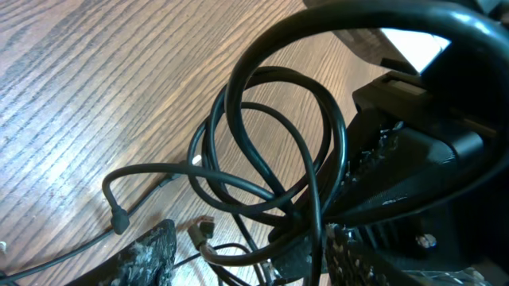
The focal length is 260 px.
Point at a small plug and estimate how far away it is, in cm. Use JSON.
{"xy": [119, 221], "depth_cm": 22.1}
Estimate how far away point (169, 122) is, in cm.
27.9
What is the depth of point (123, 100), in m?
0.251
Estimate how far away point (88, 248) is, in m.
0.211
